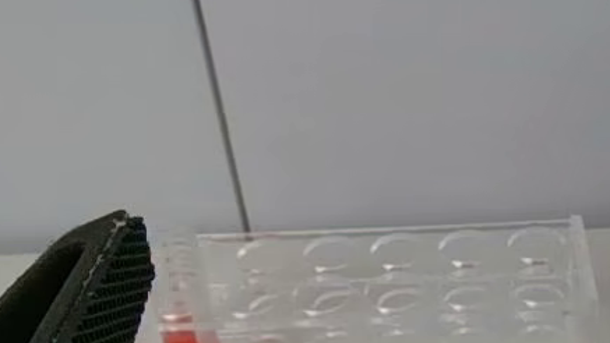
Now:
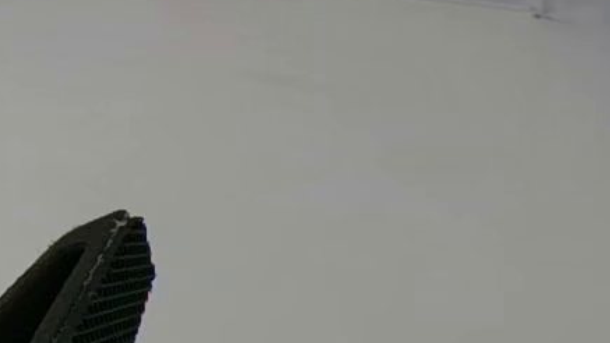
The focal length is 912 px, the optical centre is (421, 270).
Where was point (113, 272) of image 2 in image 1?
on the gripper
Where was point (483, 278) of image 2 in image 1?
out of view
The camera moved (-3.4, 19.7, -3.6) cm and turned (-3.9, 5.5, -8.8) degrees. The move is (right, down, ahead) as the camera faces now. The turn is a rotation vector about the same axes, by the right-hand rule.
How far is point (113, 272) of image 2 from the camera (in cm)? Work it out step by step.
In image 1: it moves with the camera, so can't triangulate
Estimated depth ≈ 11.4 cm
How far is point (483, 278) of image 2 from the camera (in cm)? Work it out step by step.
In image 1: out of view, so can't triangulate
Estimated depth ≈ 33.2 cm
